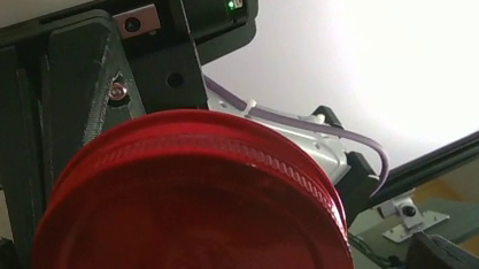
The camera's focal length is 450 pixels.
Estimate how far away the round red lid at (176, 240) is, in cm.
7.9
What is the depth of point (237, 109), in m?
0.347
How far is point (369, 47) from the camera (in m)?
0.809
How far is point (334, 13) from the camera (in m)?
0.776
